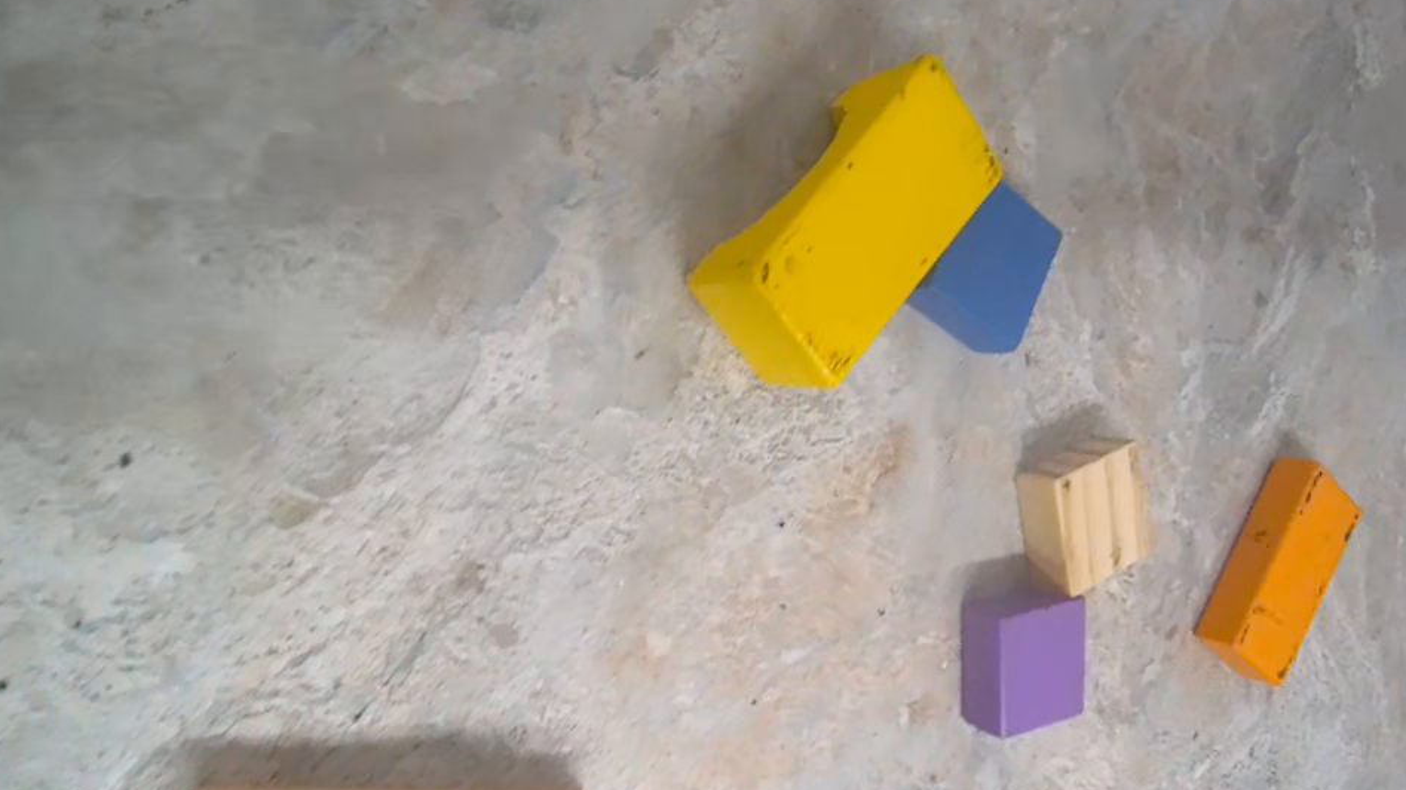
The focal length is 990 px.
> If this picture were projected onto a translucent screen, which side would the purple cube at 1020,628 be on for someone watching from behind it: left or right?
left
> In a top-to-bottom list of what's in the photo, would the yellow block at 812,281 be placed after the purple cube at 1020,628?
no
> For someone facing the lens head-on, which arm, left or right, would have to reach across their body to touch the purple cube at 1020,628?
right
